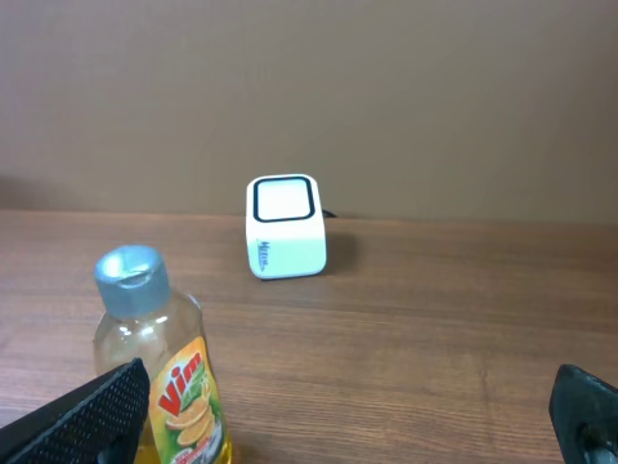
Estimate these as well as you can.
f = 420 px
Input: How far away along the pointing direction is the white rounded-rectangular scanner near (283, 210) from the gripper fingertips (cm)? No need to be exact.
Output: 39 cm or so.
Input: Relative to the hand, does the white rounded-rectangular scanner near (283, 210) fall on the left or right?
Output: Left, as far as I can tell.
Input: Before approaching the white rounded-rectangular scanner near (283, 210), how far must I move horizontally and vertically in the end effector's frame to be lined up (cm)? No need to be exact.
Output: Shift 8 cm to the left and 11 cm down.
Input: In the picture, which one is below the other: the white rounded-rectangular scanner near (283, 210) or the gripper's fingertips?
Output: In the picture, the gripper's fingertips are below the white rounded-rectangular scanner near (283, 210).
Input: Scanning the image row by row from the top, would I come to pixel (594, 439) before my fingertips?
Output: No.
